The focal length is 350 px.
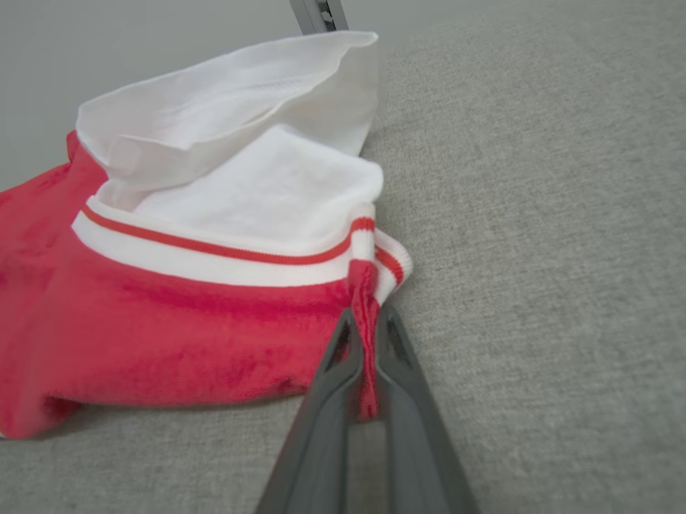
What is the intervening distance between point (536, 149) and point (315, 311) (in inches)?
3.87

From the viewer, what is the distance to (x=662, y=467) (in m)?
0.060

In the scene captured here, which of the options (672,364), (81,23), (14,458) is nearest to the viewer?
(672,364)

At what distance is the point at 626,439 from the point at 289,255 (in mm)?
97

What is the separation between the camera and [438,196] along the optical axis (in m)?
0.126

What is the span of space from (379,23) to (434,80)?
0.429 m

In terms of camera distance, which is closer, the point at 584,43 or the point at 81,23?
the point at 584,43

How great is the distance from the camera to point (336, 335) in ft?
0.282

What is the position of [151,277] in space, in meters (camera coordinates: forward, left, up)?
(0.121, 0.063, -0.007)

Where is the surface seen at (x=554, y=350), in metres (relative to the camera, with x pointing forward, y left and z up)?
(0.080, -0.051, -0.022)

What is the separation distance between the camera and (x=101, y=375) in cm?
10.3

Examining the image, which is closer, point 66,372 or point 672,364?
point 672,364

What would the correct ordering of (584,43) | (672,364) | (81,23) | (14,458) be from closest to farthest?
(672,364)
(14,458)
(584,43)
(81,23)

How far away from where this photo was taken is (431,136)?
0.153 meters

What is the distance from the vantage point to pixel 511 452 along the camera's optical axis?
70 millimetres

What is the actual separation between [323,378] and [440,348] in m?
0.034

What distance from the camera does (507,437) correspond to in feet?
0.237

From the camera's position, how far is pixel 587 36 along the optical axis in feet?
0.570

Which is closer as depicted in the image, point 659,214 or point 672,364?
point 672,364

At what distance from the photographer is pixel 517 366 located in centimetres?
8.1

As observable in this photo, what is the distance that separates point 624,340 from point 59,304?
17.1cm

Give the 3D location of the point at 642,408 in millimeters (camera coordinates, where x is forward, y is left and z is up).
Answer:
(67, -63, -32)

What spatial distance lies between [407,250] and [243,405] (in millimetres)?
68
